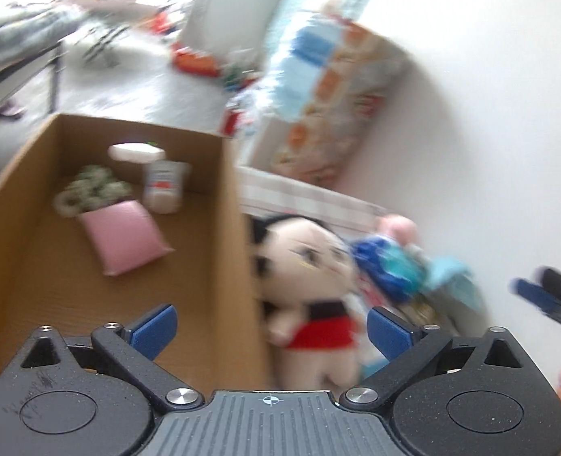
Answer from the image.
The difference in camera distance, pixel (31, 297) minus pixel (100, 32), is -122.1 centimeters.
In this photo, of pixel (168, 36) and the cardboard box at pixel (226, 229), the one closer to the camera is the cardboard box at pixel (226, 229).
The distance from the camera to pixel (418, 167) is 70.3 centimeters.
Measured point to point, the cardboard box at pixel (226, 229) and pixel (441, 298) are 38.9 centimeters apart.
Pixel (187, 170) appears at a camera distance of 43.6 centimeters.
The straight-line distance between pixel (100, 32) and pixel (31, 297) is 208.2 centimeters.
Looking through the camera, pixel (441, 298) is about 47.3 centimeters away.
